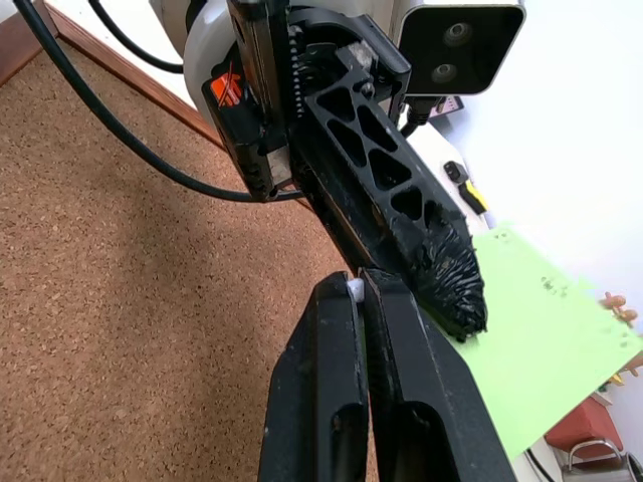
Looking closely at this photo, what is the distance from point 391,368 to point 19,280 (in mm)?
143

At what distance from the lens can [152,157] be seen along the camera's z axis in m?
0.182

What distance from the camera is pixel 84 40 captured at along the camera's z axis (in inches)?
9.08

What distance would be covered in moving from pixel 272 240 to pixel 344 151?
16.2 centimetres

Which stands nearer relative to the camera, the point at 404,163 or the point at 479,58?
the point at 404,163

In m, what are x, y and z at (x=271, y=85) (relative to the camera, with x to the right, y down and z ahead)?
(-0.011, -0.039, 0.098)

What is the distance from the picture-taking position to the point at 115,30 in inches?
9.09

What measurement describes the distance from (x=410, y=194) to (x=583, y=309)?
0.192 feet

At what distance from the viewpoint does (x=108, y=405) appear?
143 millimetres

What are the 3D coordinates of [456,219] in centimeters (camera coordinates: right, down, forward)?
(3.5, -0.6, 9.9)

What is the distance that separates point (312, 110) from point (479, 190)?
0.839 meters

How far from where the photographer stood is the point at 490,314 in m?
0.105

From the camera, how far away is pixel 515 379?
96 mm

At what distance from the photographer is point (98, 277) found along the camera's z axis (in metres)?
0.164

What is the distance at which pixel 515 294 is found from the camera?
109 millimetres

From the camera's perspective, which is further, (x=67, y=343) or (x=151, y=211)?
(x=151, y=211)

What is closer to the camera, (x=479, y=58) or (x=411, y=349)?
(x=411, y=349)

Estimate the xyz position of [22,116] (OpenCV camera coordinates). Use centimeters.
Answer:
(-13.2, -5.6, 17.4)

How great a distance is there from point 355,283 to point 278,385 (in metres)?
0.030

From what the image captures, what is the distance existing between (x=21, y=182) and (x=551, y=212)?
796mm

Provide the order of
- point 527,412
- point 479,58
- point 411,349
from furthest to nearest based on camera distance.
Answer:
point 479,58, point 527,412, point 411,349

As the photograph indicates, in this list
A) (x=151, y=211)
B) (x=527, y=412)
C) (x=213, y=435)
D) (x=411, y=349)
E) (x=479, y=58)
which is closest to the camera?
(x=411, y=349)

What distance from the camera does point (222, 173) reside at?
259mm
